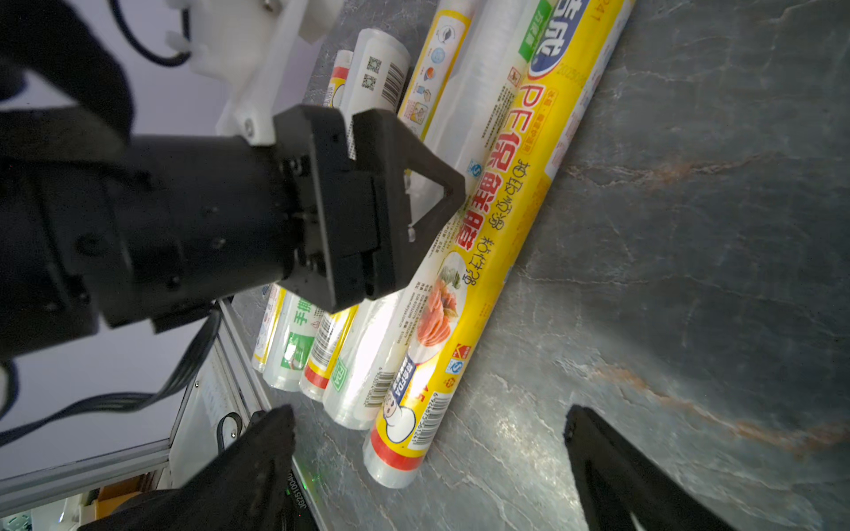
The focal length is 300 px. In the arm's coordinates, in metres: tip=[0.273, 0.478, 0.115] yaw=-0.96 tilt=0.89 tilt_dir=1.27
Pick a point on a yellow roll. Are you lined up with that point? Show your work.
Yellow roll: pixel (496, 207)
Spot straight below the gripper: (531, 381)
Error right in the image ≈ -0.001 m
Error up in the image ≈ 0.090 m
Image right, in the arm's axes = (cos(yaw), sin(yaw)) = (cos(-0.96), sin(-0.96)) = (0.574, -0.819)
Image up, in the arm's axes = (-sin(yaw), cos(yaw)) = (0.819, 0.574)
Move = error right * image right + error up * image up = -0.001 * (0.574, -0.819) + 0.090 * (0.819, 0.574) = (0.073, 0.052) m
Goal = tip + move = (0.273, 0.478) + (0.073, 0.052) = (0.346, 0.530) m
Length of the move = sqrt(0.073^2 + 0.052^2) = 0.090 m
Lined up (within 0.02 m)? 0.090 >= 0.02, so no
